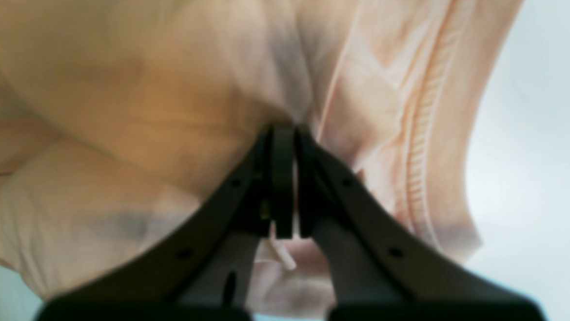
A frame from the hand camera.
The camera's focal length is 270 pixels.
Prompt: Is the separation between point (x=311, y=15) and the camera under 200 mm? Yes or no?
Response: Yes.

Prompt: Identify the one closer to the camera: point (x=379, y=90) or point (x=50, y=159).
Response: Pretty sure it's point (x=379, y=90).

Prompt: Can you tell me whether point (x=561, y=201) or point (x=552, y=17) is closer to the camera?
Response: Point (x=552, y=17).

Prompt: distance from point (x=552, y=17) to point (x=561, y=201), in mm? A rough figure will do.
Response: Around 78 mm, point to point.

